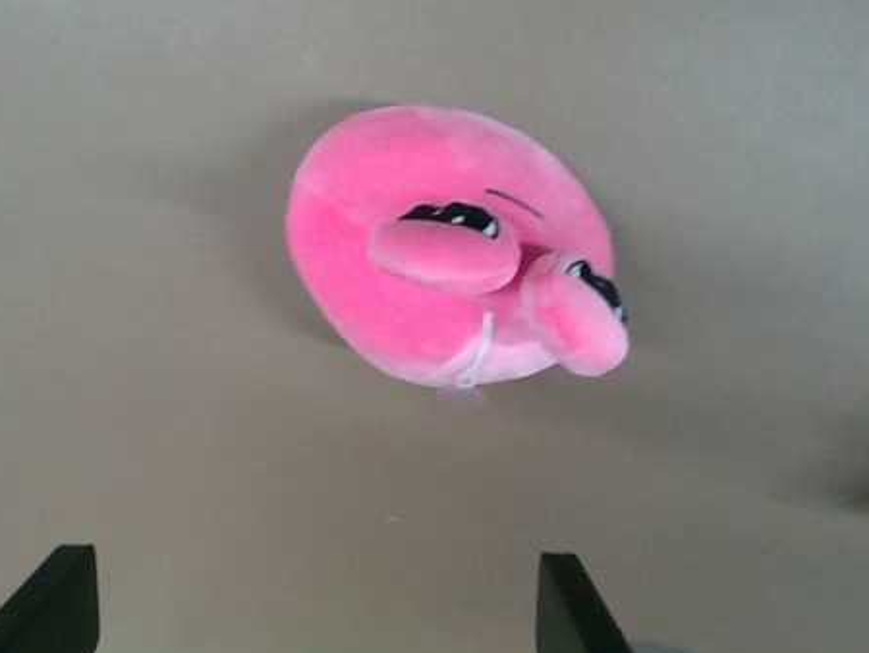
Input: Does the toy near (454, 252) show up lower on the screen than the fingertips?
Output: No.
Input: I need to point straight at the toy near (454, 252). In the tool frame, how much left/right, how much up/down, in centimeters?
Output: Move the gripper 4.7 cm to the right and 7.5 cm up.
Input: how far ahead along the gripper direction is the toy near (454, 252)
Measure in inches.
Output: 5.9 in from the fingertips.
